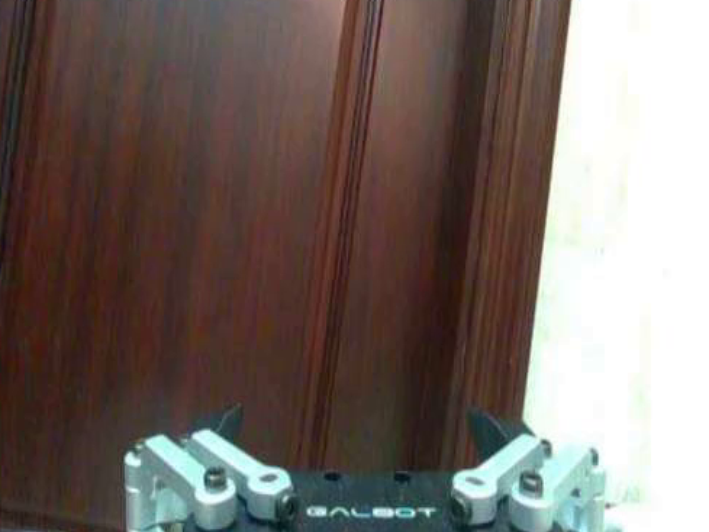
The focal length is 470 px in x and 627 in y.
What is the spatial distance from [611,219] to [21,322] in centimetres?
69.0

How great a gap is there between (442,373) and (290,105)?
0.307m

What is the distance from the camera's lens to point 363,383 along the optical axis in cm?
59.7

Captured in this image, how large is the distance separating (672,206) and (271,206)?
460 millimetres

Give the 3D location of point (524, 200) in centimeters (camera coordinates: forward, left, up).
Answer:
(50.1, -17.7, 5.1)

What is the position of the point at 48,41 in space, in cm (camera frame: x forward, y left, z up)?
(54.8, 37.1, 20.4)

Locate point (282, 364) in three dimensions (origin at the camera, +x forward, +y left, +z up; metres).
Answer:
(0.587, 0.092, -0.093)

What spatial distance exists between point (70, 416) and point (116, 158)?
0.794 ft

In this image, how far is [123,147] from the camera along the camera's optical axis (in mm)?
561

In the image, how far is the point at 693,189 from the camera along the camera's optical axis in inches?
21.40

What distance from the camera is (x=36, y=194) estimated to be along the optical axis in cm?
54.6

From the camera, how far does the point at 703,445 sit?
0.534 metres

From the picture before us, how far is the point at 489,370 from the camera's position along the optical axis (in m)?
0.502

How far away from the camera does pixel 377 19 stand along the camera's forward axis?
0.603 m

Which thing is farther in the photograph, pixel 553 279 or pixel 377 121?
pixel 377 121

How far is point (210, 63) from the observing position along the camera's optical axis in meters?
0.576

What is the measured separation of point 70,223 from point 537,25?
0.560 metres

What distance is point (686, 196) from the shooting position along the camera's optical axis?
542 mm

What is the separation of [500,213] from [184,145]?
1.236ft

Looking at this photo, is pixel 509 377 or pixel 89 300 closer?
pixel 509 377
